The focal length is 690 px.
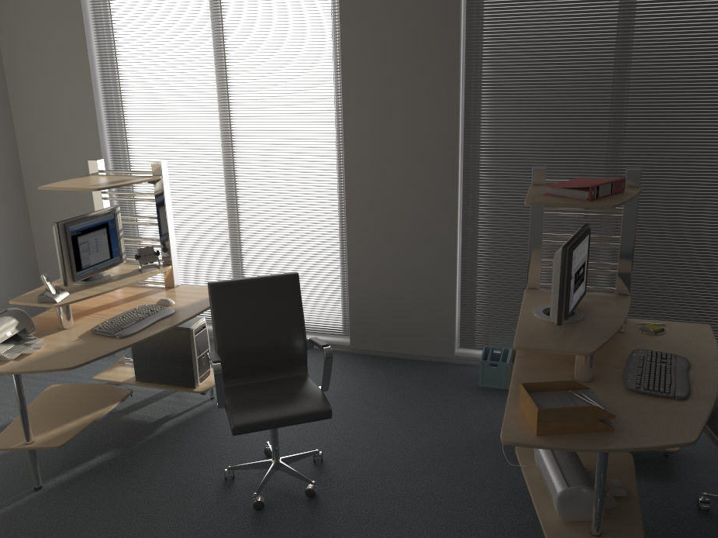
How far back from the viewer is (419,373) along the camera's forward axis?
4.88 m

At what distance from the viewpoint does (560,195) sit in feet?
11.0

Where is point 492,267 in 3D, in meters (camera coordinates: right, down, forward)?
(0.94, -0.01, 4.83)

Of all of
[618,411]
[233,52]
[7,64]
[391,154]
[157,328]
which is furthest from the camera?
[7,64]

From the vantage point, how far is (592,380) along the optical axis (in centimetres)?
310

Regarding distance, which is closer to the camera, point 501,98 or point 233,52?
point 501,98

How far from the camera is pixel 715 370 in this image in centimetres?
315

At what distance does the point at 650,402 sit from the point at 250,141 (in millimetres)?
3339

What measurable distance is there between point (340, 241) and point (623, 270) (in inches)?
83.8

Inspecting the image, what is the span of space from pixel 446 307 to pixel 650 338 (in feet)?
5.44

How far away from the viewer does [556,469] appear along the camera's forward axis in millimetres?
2955

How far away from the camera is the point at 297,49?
490 centimetres

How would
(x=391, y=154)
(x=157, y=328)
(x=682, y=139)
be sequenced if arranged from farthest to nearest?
(x=391, y=154) > (x=682, y=139) > (x=157, y=328)

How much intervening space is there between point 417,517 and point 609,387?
1.11 meters

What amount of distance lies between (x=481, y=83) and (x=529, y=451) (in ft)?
7.86

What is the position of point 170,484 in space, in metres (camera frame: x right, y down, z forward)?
(-1.00, 1.15, 3.65)

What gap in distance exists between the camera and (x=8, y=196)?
18.2 ft

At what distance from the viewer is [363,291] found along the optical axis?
509 cm

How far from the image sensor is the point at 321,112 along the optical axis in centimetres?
499

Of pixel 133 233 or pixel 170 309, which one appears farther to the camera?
pixel 133 233

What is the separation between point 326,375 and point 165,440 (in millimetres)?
1280

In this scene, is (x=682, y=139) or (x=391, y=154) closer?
(x=682, y=139)

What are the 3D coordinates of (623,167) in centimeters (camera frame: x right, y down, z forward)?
(168, -64, 440)
